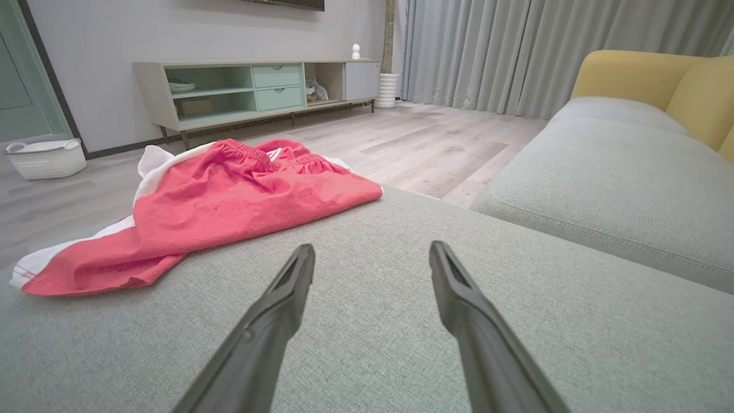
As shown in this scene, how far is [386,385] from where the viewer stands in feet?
0.570

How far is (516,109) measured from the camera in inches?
125.95

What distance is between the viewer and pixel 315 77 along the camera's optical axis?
2.702m

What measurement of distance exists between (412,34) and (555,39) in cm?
164.2

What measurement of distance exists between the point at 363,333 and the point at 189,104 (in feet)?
7.464

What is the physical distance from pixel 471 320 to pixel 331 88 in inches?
116.39

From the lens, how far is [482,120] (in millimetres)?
2919

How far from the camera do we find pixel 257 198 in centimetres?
32.3

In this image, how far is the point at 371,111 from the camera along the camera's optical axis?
3161 mm

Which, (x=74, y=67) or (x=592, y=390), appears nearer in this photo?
(x=592, y=390)

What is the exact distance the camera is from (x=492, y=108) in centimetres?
333.5

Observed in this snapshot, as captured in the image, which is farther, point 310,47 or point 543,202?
point 310,47

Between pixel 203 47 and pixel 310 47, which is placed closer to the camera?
pixel 203 47

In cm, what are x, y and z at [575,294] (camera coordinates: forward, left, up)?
(24.0, -17.9, -5.6)

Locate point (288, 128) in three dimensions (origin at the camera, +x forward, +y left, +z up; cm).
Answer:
(238.7, 66.3, 85.8)

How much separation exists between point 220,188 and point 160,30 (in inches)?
82.04

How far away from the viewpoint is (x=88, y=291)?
24.1cm

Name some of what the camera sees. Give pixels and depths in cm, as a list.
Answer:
- garment [229, 207]: 31.9 cm
